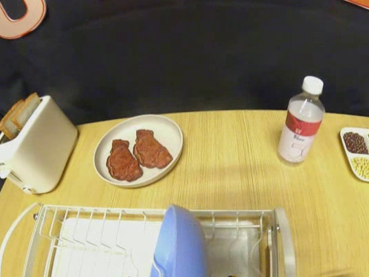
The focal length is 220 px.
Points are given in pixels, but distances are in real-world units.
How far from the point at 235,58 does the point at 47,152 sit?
1.551ft

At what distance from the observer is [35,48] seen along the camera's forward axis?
1.618ft

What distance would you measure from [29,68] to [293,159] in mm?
760

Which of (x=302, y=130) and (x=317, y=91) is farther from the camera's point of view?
(x=302, y=130)

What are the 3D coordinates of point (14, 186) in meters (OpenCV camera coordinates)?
(-0.454, 0.114, 0.467)

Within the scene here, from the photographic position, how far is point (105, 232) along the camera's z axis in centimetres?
33.1

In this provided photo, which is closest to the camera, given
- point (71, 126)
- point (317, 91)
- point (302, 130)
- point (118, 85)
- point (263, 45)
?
point (317, 91)

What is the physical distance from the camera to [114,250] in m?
0.305

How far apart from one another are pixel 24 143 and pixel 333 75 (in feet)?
2.252

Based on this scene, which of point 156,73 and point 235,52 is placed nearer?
point 235,52

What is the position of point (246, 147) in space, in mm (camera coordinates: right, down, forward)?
(125, 17, 445)

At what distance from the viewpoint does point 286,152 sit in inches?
14.91

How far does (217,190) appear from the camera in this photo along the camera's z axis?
380mm

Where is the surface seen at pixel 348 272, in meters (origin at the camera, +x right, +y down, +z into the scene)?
(0.270, 0.218, 0.223)

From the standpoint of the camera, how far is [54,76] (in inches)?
22.96

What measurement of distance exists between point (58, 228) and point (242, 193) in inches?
13.87

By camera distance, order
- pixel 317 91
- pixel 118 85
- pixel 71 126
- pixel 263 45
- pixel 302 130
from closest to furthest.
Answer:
pixel 317 91 < pixel 302 130 < pixel 263 45 < pixel 71 126 < pixel 118 85

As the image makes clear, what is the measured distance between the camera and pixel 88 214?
362 millimetres

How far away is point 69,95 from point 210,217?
0.593 meters

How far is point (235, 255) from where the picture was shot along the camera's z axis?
278 mm

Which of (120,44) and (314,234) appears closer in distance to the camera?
(314,234)

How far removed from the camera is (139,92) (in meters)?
0.608

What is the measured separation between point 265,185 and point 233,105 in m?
0.287
